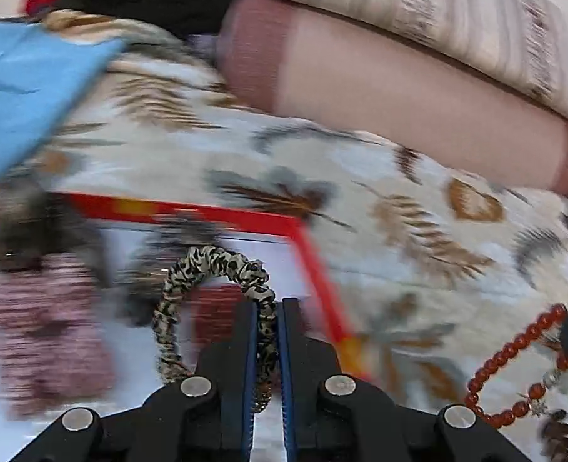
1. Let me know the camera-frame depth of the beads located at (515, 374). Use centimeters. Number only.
29.8
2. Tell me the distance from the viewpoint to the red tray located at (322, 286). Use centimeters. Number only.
28.0
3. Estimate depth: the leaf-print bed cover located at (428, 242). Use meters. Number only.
0.415
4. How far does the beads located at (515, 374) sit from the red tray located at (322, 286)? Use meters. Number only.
0.215
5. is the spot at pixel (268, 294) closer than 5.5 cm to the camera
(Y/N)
N
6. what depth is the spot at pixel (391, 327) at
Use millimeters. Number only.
305
